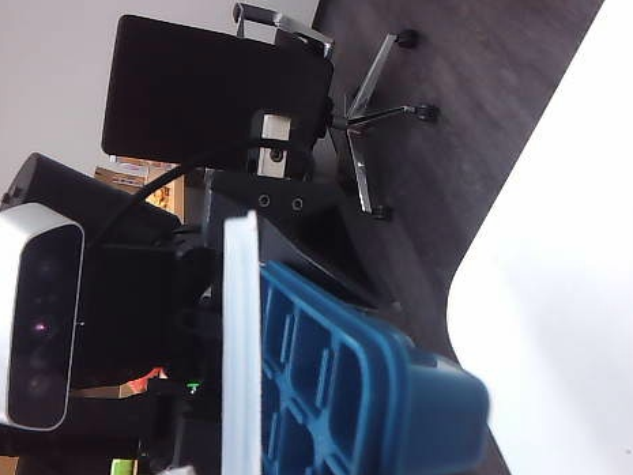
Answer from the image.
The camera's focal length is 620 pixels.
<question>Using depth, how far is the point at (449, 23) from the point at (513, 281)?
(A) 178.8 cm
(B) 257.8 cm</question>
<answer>A</answer>
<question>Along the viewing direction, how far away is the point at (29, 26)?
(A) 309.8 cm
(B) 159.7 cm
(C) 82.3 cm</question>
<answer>A</answer>
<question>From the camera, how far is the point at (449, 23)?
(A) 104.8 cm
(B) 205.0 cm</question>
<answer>B</answer>
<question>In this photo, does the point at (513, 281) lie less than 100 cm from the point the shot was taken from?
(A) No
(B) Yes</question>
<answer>B</answer>
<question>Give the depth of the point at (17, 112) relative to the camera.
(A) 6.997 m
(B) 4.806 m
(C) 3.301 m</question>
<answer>C</answer>
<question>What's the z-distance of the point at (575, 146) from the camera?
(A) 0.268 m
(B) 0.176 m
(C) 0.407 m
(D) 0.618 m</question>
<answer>C</answer>
